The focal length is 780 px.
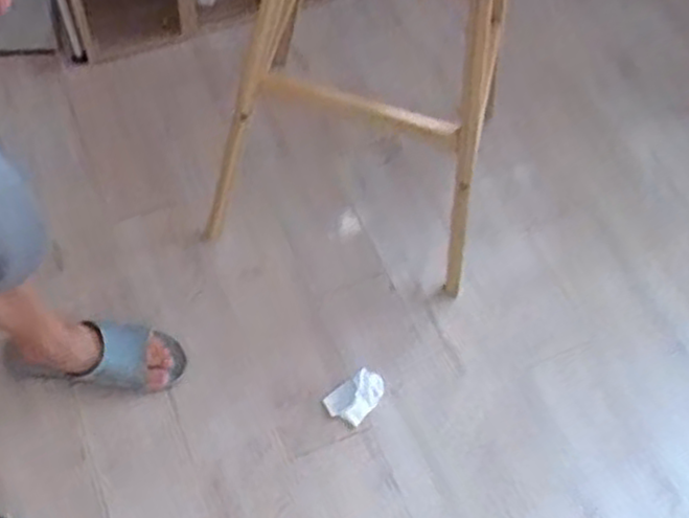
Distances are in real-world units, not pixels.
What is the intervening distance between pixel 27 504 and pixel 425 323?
718 millimetres

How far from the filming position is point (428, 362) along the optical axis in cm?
136.0

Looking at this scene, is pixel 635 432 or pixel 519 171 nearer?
pixel 635 432

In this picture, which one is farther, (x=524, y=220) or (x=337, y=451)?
(x=524, y=220)

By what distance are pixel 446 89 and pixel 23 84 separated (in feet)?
2.883

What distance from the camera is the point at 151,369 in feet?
4.209

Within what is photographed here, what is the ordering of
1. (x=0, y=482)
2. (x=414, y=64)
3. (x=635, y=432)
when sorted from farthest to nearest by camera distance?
1. (x=414, y=64)
2. (x=635, y=432)
3. (x=0, y=482)

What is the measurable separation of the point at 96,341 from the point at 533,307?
0.794 metres

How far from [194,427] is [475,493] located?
0.467 metres

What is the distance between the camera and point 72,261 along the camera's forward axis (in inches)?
54.82

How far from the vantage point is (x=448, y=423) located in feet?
4.310

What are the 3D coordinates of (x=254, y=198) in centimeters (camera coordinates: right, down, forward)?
(-17.5, -11.8, 150.5)

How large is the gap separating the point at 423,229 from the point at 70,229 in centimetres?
66.5

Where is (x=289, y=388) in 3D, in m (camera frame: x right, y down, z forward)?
(-0.095, 0.222, 1.323)

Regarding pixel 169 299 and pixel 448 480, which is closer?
pixel 448 480

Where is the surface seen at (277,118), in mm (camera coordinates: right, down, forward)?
(-138, -289, 1599)

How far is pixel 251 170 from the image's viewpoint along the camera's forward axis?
1.528 meters

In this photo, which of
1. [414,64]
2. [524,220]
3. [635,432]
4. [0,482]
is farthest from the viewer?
[414,64]

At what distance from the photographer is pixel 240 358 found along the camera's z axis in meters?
1.339

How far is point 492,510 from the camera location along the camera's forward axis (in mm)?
1245

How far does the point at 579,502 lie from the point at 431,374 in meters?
0.314

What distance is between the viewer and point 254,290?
1412 mm

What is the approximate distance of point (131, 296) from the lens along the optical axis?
1.375m
